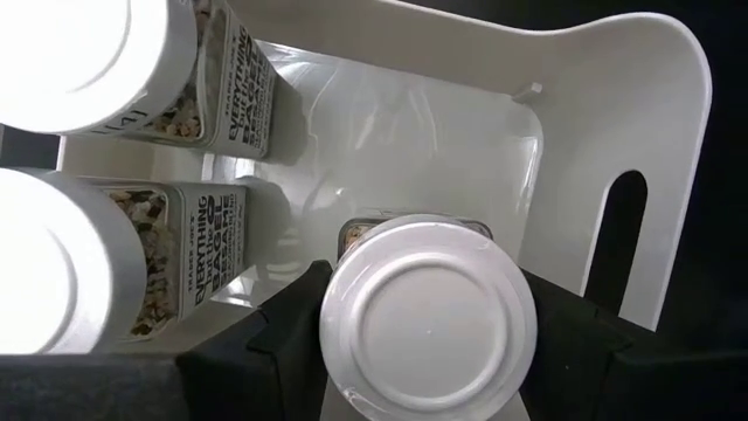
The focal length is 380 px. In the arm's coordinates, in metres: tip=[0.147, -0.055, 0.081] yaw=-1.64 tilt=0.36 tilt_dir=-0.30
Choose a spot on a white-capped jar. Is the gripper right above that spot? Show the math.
White-capped jar: at (427, 316)
Spot straight below the gripper: (412, 280)
Gap right in the picture ~ -0.003 m
Gap up in the picture ~ -0.001 m
Picture right, in the arm's axes = (cos(yaw), sin(yaw)) = (cos(-1.64), sin(-1.64)) = (-0.069, -0.998)
Picture up, in the arm's axes = (-sin(yaw), cos(yaw)) = (0.998, -0.069)
Move = gap right * picture right + gap up * picture up = -0.003 * (-0.069, -0.998) + (-0.001) * (0.998, -0.069) = (-0.001, 0.003) m
Target = tip + move = (0.147, -0.055) + (-0.001, 0.003) = (0.146, -0.052) m
Length of the move = sqrt((-0.001)**2 + 0.003**2) = 0.003 m
Lined up (within 0.02 m)? 0.003 < 0.02, so yes
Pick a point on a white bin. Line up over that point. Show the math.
White bin: at (655, 105)
Spot straight below the gripper: (412, 280)
Gap right in the picture ~ 0.079 m
Gap up in the picture ~ 0.053 m
Picture right, in the arm's axes = (cos(yaw), sin(yaw)) = (cos(-1.64), sin(-1.64)) = (-0.069, -0.998)
Picture up, in the arm's axes = (-sin(yaw), cos(yaw)) = (0.998, -0.069)
Move = gap right * picture right + gap up * picture up = 0.079 * (-0.069, -0.998) + 0.053 * (0.998, -0.069) = (0.047, -0.082) m
Target = tip + move = (0.147, -0.055) + (0.047, -0.082) = (0.194, -0.137) m
Length of the move = sqrt(0.047**2 + (-0.082)**2) = 0.095 m
Lined up before the move (within 0.02 m)? 0.095 >= 0.02, so no
